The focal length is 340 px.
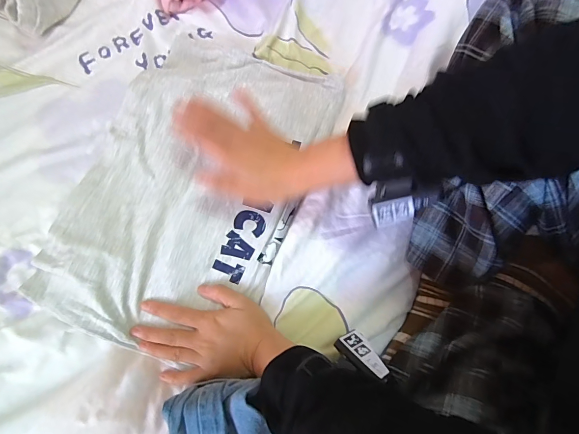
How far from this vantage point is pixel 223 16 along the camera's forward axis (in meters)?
0.487

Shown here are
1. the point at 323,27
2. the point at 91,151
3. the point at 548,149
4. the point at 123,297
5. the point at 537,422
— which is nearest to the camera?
the point at 548,149

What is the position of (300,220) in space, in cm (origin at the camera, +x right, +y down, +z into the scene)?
(1.4, 0.5, 42.3)

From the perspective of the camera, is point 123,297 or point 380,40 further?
point 380,40

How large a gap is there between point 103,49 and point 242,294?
0.380 metres

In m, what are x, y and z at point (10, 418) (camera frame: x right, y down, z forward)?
(-0.294, 0.213, 0.362)

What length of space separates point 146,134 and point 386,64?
1.089ft

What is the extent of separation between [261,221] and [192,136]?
0.411 ft

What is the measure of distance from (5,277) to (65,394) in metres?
0.155

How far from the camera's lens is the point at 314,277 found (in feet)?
1.375

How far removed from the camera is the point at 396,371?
1.167ft

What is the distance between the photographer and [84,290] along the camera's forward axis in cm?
38.8

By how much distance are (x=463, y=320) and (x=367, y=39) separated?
0.382 m

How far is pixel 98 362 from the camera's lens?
0.386 meters

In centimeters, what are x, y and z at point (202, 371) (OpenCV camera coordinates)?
(-10.0, 17.7, 39.3)

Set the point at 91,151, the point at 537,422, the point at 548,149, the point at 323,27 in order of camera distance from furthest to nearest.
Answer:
the point at 323,27, the point at 91,151, the point at 537,422, the point at 548,149

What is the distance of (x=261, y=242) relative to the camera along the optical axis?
0.411 metres

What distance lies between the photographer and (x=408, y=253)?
420mm

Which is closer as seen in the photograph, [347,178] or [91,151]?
[347,178]

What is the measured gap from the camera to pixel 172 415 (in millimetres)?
324

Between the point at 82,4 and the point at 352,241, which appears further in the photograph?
the point at 82,4

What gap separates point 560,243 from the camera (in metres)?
0.367

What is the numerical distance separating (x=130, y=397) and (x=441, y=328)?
1.143 ft
